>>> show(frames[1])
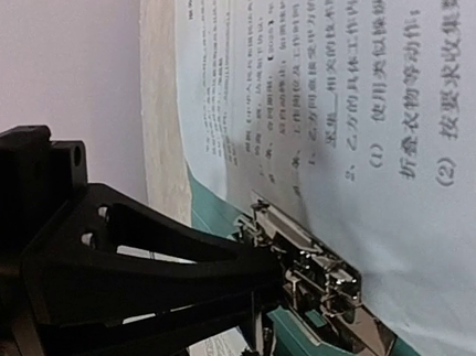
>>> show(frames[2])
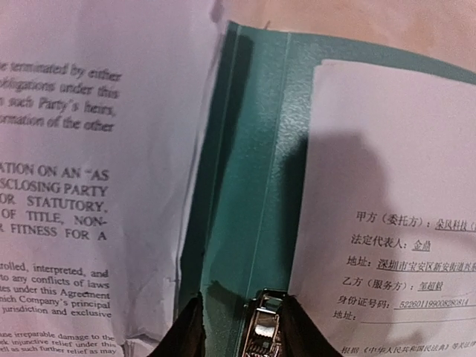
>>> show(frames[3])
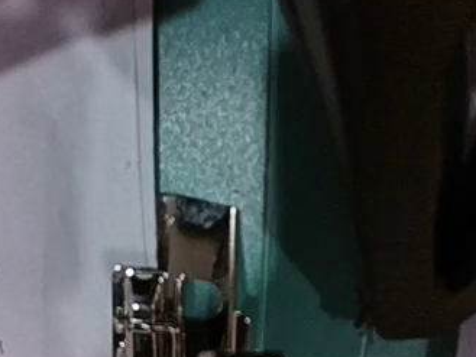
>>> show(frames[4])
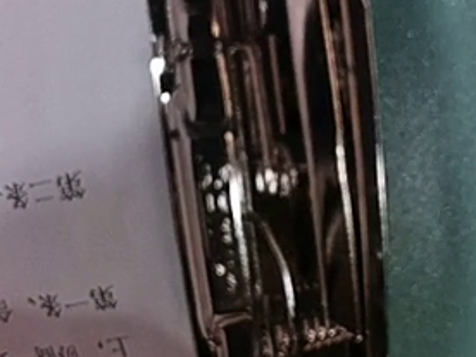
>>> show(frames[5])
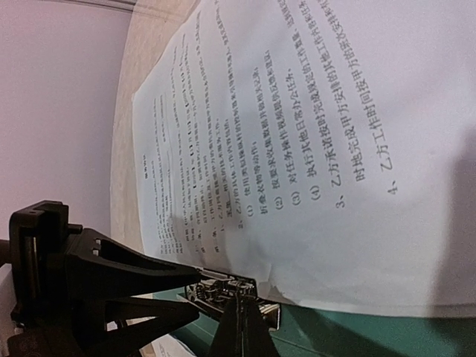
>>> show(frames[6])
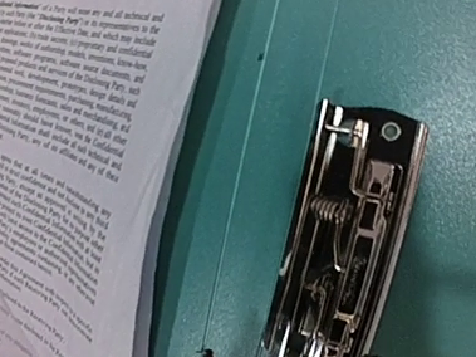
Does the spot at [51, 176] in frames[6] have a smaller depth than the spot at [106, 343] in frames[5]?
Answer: no
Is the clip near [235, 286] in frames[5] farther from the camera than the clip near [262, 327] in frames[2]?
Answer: yes
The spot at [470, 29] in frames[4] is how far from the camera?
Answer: 85 mm
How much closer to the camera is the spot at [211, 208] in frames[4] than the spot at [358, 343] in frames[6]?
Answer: 38 mm
